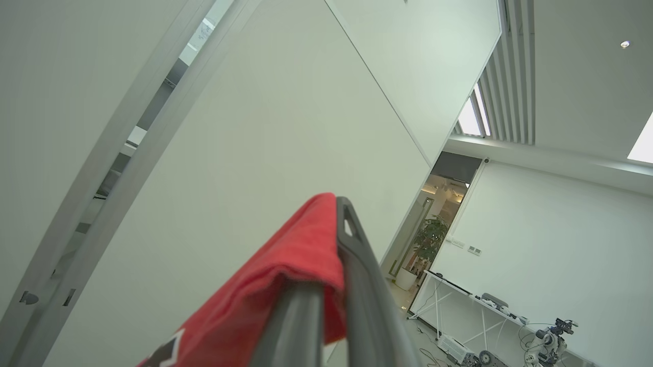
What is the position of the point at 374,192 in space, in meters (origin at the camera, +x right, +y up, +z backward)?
(0.178, -0.034, -0.916)

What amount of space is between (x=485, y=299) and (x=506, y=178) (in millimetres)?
1621

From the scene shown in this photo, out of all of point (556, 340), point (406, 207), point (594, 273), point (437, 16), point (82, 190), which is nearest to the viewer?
point (82, 190)

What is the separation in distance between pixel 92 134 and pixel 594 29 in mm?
2441

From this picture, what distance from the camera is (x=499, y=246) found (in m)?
3.082

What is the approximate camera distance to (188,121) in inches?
18.09

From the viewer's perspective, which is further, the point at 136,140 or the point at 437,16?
the point at 437,16

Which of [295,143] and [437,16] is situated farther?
[437,16]

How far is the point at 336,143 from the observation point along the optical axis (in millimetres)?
719

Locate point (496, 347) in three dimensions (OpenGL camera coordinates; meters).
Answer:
(1.850, -1.786, -2.614)

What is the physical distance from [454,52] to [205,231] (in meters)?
1.089

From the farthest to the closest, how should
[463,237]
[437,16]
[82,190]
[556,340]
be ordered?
[463,237], [556,340], [437,16], [82,190]

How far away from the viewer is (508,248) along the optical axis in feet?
9.867

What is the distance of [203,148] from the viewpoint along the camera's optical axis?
49.3cm

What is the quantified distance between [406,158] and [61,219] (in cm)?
97.6

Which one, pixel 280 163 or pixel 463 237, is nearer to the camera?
pixel 280 163

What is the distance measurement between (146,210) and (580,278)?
12.345 ft

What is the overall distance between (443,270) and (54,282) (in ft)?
12.304

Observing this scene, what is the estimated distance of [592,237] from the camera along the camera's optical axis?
8.382 ft

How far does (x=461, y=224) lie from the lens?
3.475 m

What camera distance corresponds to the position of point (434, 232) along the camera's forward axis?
13.601 feet

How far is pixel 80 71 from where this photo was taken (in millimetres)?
345

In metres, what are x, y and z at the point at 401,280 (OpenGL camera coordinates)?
(1.358, -1.745, -4.449)
